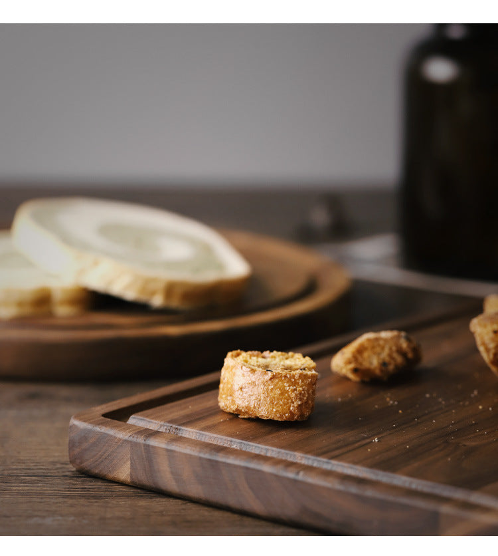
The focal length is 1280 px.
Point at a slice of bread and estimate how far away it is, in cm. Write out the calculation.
Pixel: (131, 251)
Edge pixels: (14, 223), (247, 279)
Apparent size = sqrt((247 - 14)**2 + (279 - 223)**2) = 240 px
Actual size ~ 11.6 cm
Depth = focal length * actual size / apparent size = 1280 * 11.6 / 240 = 61.9 cm
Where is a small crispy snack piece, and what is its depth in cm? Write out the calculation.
Pixel: (268, 384)
Edge pixels: (220, 382), (315, 388)
Apparent size = sqrt((315 - 220)**2 + (388 - 382)**2) = 95 px
Actual size ~ 3.3 cm
Depth = focal length * actual size / apparent size = 1280 * 3.3 / 95 = 44.5 cm
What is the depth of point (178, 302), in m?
0.577
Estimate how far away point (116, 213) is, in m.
0.684
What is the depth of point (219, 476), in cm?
41.4
